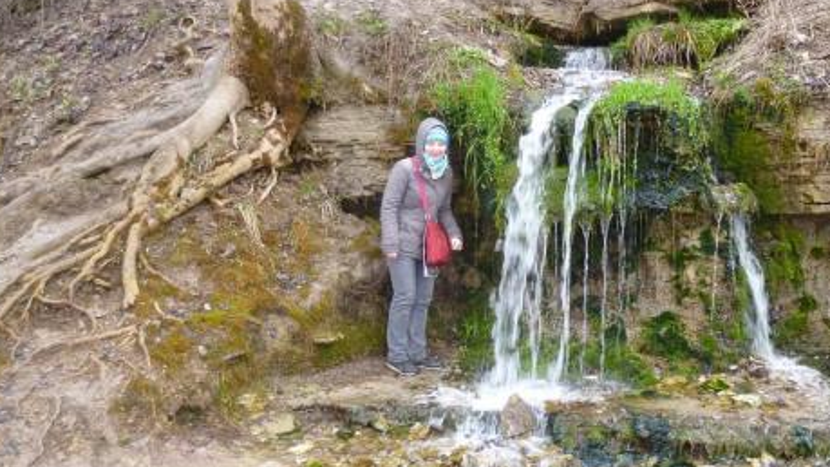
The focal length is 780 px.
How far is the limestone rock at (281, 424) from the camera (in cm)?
544.1
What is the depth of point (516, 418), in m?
5.496
